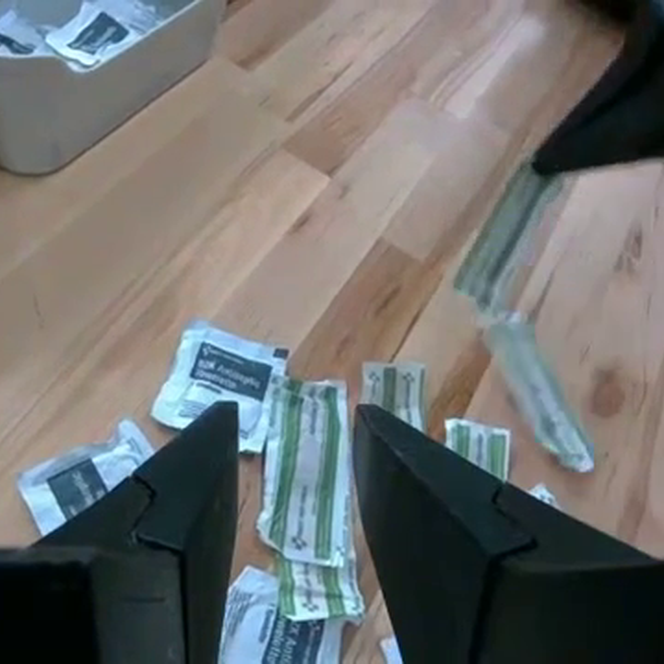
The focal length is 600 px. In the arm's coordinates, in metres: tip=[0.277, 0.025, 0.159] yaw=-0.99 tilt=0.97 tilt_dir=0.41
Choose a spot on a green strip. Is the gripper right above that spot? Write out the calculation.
Green strip: at (327, 480)
Going straight down, the gripper lands at: (176, 602)
Error right in the image ≈ 0.062 m
Error up in the image ≈ 0.051 m
Image right, in the arm's axes = (cos(yaw), sin(yaw)) = (cos(-0.99), sin(-0.99)) = (0.549, -0.836)
Image up, in the arm's axes = (-sin(yaw), cos(yaw)) = (0.836, 0.549)
Move = error right · image right + error up · image up = 0.062 · (0.549, -0.836) + 0.051 · (0.836, 0.549) = (0.077, -0.024) m
Goal = tip + move = (0.277, 0.025) + (0.077, -0.024) = (0.354, 0.001) m
Distance to move = √(0.077² + (-0.024)²) = 0.081 m
Lined up (within 0.02 m)? 0.081 ≥ 0.02, so no
